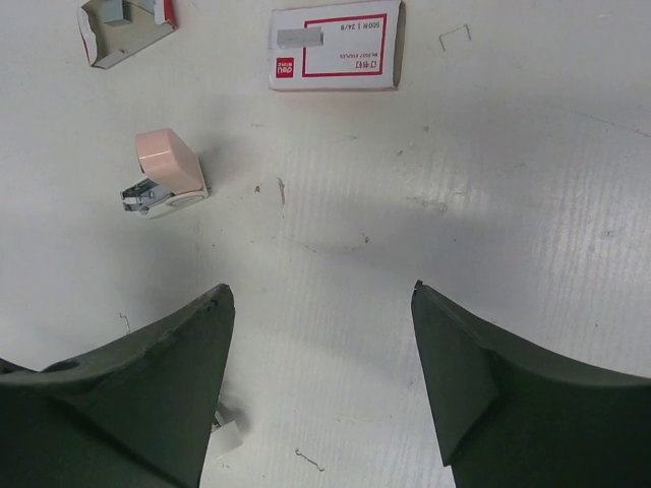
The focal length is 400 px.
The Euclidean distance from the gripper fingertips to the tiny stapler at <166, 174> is 10 centimeters.
